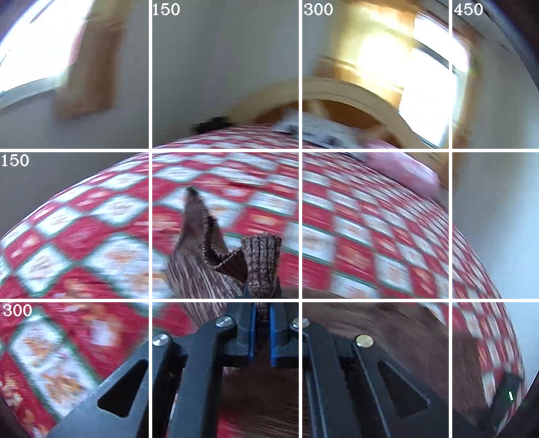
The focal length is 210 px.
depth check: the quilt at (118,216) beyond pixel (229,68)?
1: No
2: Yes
1
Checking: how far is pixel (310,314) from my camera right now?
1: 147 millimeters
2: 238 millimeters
2
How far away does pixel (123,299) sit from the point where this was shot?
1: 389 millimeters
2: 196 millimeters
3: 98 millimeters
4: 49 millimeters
2
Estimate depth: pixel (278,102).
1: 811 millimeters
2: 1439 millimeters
2
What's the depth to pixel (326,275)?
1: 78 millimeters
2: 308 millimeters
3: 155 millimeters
2
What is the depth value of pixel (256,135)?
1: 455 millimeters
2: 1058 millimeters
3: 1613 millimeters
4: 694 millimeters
2
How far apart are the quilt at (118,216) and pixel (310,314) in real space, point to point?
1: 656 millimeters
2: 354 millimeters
2
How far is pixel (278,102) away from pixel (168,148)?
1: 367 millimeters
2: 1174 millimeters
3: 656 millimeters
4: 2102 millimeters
2
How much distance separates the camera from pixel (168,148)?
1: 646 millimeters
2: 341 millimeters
1
